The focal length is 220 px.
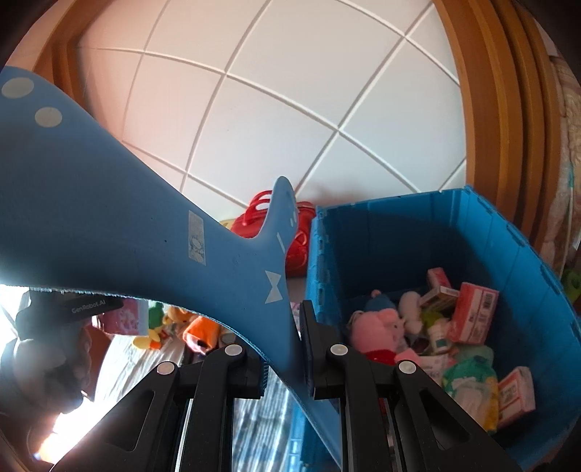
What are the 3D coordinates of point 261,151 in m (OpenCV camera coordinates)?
(-0.086, -0.327, 0.712)

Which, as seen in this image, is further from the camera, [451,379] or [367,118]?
[367,118]

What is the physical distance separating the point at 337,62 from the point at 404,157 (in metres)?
0.37

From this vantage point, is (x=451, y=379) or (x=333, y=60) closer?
(x=451, y=379)

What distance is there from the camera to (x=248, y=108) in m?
0.63

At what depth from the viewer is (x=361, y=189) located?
2.385ft

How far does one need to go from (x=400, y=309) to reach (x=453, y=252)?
22.9 cm

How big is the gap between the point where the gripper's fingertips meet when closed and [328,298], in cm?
20.1

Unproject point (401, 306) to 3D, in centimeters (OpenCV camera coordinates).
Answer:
(27.2, 13.8, 47.1)

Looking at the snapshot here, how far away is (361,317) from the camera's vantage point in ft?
1.20

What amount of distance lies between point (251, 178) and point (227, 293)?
75.7cm

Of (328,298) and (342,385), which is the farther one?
(328,298)

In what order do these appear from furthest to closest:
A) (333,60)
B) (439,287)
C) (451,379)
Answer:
(333,60) > (439,287) > (451,379)

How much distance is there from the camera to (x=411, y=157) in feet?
2.03

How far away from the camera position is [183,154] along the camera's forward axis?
0.76 m

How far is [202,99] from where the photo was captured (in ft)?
2.03

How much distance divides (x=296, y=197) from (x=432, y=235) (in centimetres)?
47.8

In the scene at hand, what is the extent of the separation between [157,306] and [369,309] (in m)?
0.69

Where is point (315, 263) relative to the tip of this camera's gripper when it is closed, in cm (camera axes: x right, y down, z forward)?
(4.4, -1.2, 22.0)

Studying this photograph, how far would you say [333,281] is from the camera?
39.4 centimetres

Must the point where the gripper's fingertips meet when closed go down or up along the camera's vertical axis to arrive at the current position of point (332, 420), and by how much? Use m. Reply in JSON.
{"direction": "down", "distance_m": 0.064}

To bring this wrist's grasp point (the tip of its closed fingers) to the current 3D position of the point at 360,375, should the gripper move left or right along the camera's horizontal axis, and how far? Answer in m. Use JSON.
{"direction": "right", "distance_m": 0.023}

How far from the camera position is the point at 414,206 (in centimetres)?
46.5

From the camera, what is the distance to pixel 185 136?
0.71 meters

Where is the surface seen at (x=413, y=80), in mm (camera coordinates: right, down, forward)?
(392, -517, 463)

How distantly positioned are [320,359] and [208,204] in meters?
0.90

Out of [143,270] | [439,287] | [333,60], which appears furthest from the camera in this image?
[333,60]
